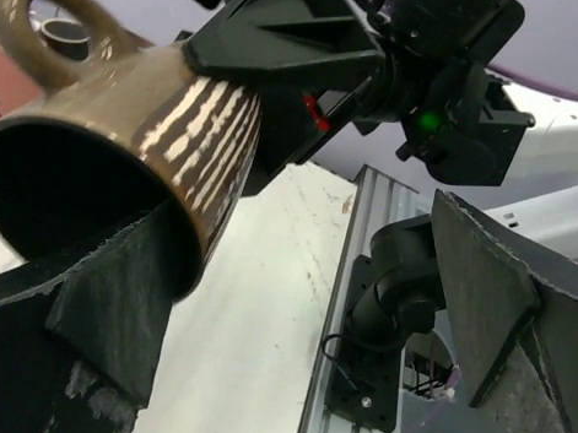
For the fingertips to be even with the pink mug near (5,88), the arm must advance 10.3 inches.
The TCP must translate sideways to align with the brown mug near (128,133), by 1.6 inches to the left.
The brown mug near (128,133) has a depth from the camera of 4.4 inches.
